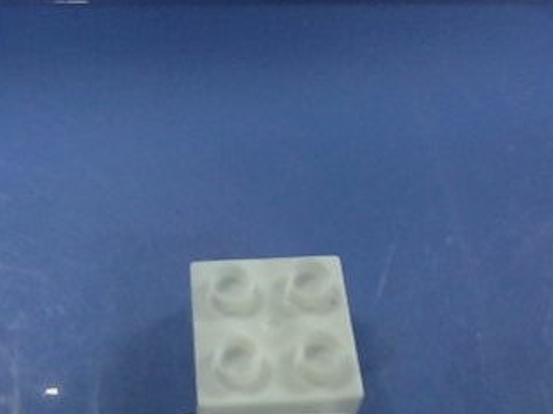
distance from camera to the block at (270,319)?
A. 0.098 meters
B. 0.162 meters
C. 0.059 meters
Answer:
B. 0.162 meters
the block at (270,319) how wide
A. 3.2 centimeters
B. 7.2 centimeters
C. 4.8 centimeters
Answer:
A. 3.2 centimeters
